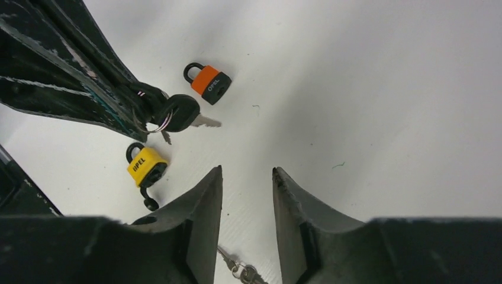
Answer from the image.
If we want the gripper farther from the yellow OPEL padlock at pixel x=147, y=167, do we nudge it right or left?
right

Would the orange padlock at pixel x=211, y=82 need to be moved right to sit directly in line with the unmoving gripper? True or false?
True.

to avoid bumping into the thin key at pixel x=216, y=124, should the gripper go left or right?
right

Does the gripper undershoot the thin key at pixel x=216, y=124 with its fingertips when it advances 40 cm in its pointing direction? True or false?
False.

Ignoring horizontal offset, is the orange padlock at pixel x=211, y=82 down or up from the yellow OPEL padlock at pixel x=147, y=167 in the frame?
up

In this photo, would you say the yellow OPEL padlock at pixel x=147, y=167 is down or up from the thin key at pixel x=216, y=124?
down

